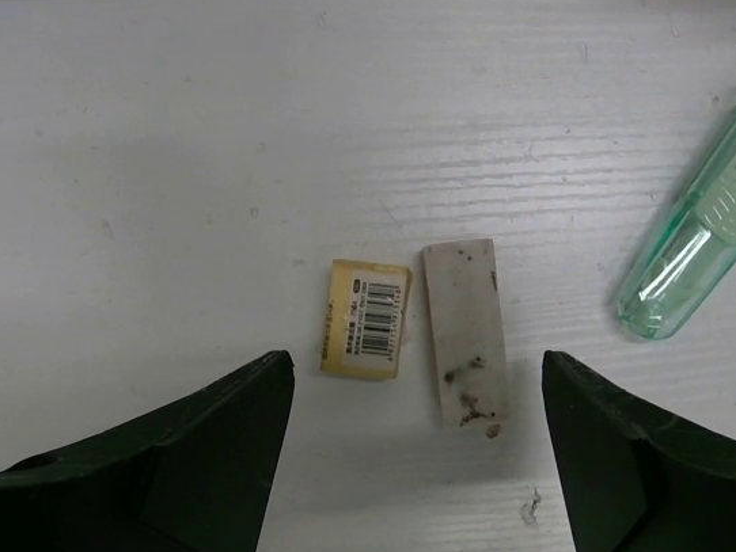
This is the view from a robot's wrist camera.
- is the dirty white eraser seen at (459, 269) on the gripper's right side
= yes
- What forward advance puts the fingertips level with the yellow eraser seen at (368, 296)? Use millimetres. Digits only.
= 14
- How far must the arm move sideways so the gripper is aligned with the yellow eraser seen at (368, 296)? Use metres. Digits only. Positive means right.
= -0.012
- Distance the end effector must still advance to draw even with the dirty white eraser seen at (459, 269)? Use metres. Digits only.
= 0.022
